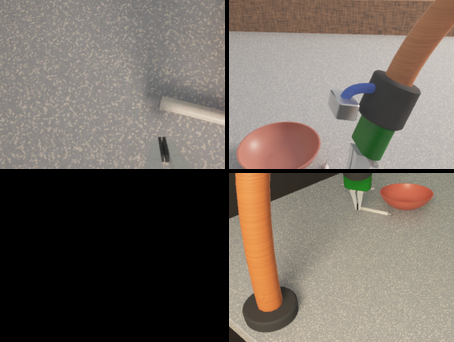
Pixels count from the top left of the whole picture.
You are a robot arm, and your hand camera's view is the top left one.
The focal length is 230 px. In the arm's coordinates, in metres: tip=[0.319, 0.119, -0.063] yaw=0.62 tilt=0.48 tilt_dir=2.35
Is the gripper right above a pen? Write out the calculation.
Pen: pixel (223, 117)
Going straight down, the gripper lands at: (162, 140)
Error right in the image ~ 0.043 m
Error up in the image ~ 0.014 m
Image right, in the arm's axes = (cos(yaw), sin(yaw)) = (cos(0.62), sin(0.62)) = (0.814, 0.581)
Image up, in the arm's axes = (-sin(yaw), cos(yaw)) = (-0.581, 0.814)
Move = error right * image right + error up * image up = 0.043 * (0.814, 0.581) + 0.014 * (-0.581, 0.814) = (0.027, 0.036) m
Target = tip + move = (0.319, 0.119) + (0.027, 0.036) = (0.346, 0.155) m
Distance to move = sqrt(0.027**2 + 0.036**2) = 0.045 m
Lined up (within 0.02 m)? 0.045 >= 0.02, so no
